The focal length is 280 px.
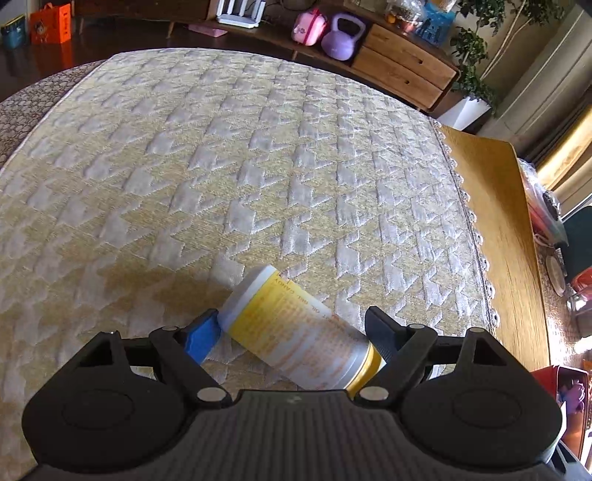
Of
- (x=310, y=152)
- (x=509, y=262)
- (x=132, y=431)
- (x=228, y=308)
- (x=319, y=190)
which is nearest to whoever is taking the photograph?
(x=132, y=431)

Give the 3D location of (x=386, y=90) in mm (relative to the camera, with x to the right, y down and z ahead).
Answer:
(504, -846, 1271)

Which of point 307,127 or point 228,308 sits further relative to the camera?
point 307,127

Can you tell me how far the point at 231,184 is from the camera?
0.700ft

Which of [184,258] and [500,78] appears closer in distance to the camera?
[184,258]

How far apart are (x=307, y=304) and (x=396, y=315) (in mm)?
107

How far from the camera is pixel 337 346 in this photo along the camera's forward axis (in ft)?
0.404

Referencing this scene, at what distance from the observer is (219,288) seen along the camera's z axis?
0.172m

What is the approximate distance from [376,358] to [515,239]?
38.0 centimetres

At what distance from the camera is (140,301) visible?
151 mm

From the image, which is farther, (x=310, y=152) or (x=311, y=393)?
(x=310, y=152)

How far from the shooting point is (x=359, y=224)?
0.235 meters

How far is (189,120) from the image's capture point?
23.5cm

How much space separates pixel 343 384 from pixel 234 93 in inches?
11.84

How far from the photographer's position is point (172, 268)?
168 millimetres

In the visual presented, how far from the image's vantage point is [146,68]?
261mm

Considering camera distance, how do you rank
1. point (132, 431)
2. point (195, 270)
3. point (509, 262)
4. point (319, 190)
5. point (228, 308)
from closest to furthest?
point (132, 431)
point (228, 308)
point (195, 270)
point (319, 190)
point (509, 262)

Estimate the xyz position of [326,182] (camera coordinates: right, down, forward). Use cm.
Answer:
(3.0, -5.7, 24.6)

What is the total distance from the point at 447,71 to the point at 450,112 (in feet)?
0.818

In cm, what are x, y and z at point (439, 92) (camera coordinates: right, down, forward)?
(78.9, -82.8, 117.3)

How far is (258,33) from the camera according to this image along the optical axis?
116.7 centimetres

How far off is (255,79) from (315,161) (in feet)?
0.505

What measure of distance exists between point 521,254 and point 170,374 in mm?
467
